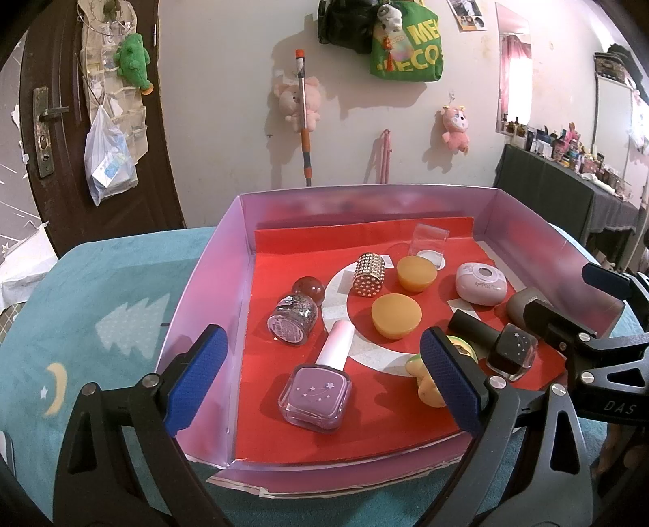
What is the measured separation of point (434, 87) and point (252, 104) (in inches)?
33.99

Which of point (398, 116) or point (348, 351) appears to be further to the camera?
point (398, 116)

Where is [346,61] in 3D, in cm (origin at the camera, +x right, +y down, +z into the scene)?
(10.5, -85.7, 83.6)

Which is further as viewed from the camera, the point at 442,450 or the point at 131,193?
the point at 131,193

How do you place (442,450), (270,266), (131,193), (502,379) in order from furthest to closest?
(131,193)
(270,266)
(442,450)
(502,379)

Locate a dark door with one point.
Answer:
(36, 122)

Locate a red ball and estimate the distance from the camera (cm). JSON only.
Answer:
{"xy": [308, 288], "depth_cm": 18.9}

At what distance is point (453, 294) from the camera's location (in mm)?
204

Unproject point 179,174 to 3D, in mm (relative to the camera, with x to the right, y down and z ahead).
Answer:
(-731, -430, 1078)

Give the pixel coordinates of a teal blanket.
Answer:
(93,307)

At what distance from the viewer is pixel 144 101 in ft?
2.306

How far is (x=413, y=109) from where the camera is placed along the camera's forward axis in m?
0.977

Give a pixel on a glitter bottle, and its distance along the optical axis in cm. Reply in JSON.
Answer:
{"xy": [291, 318], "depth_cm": 16.0}

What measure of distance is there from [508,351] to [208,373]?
0.181 m

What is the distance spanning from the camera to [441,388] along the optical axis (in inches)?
3.22

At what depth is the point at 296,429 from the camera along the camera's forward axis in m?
0.118

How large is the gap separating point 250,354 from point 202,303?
53 mm

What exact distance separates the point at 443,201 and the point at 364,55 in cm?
100.3

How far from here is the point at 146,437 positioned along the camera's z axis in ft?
0.131

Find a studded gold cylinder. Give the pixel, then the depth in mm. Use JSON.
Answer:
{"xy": [368, 274], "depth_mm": 197}

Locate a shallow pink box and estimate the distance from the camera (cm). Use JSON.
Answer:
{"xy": [203, 291], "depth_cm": 14.0}

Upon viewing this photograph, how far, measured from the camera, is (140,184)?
31.45 inches

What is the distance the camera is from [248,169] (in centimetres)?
111.3
